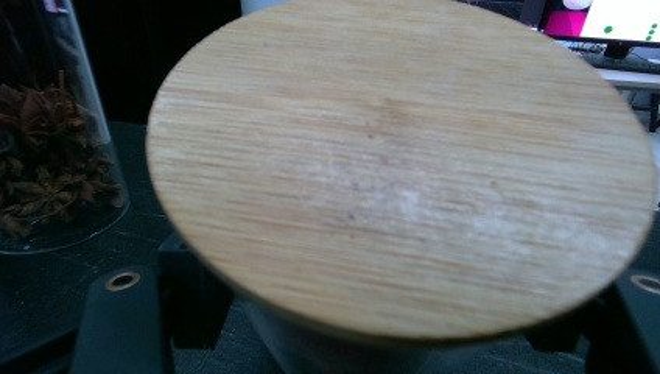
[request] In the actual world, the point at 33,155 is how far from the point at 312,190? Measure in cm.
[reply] I'd say 14.1 centimetres.
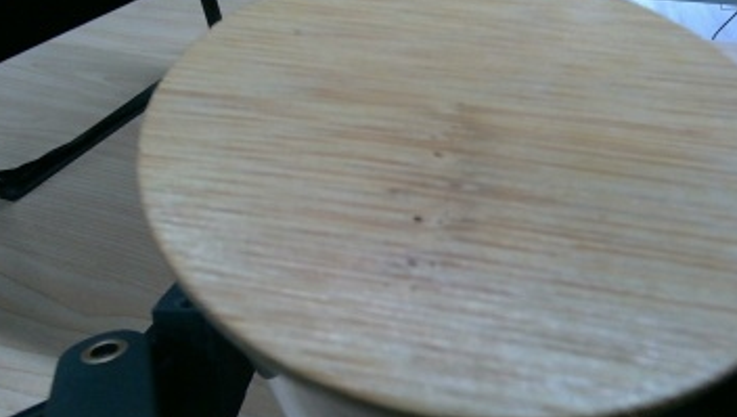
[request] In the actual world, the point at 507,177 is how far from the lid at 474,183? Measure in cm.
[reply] I'd say 0.5 centimetres.
